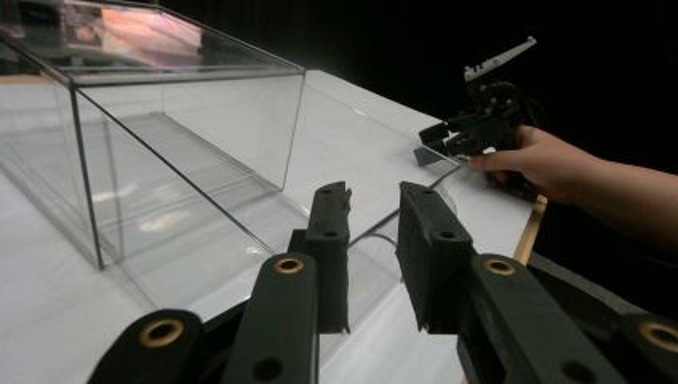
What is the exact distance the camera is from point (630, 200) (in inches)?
14.67

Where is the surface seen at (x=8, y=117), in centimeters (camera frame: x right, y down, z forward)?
(-30.0, -6.8, 31.3)

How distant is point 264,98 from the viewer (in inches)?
10.17

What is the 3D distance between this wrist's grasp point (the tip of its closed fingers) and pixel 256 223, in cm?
18.0

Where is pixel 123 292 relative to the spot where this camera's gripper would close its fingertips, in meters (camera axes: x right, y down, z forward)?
(-0.132, 0.049, 0.083)

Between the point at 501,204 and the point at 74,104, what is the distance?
0.414m

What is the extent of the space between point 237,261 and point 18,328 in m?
0.112

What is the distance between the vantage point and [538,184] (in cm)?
42.1

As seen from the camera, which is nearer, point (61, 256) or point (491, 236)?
point (61, 256)

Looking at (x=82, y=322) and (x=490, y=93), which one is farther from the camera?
(x=490, y=93)

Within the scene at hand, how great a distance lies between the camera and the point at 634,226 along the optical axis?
0.382 meters

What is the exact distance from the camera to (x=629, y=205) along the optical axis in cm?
37.5

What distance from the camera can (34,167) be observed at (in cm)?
26.6

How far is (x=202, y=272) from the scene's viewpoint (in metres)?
0.221

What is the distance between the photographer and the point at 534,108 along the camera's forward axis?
431mm

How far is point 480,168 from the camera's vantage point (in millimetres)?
428

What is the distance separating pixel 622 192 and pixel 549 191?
2.74 inches

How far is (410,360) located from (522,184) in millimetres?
343

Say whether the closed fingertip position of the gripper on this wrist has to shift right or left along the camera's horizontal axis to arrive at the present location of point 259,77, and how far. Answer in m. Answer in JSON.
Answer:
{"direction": "left", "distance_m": 0.063}

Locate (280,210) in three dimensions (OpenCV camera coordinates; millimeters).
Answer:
(-50, 15, 298)

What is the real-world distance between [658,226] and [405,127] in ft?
1.132

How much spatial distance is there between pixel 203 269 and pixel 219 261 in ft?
0.039

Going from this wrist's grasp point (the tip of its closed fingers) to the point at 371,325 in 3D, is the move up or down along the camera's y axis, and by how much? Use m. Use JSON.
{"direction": "down", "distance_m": 0.076}

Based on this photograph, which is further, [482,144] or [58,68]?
[482,144]

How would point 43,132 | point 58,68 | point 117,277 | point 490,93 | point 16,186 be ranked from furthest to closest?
1. point 490,93
2. point 43,132
3. point 16,186
4. point 117,277
5. point 58,68

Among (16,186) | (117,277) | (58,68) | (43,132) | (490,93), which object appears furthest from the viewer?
(490,93)

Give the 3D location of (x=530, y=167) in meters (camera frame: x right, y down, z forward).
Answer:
(0.223, -0.029, 0.404)
